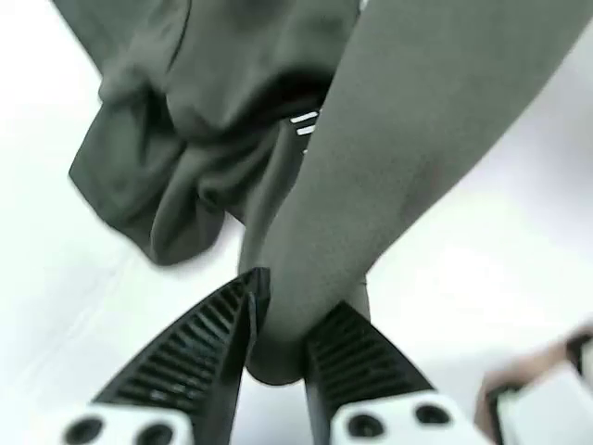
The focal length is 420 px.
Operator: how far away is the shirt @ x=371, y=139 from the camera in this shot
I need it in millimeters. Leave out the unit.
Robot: 103
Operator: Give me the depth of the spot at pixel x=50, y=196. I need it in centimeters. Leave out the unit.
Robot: 24.6
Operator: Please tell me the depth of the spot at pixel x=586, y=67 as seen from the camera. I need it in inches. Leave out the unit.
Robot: 7.4
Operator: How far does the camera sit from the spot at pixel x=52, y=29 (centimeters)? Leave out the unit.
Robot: 21.5
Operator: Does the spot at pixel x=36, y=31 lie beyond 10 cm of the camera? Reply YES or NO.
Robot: YES.
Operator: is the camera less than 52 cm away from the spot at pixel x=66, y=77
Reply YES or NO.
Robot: YES.
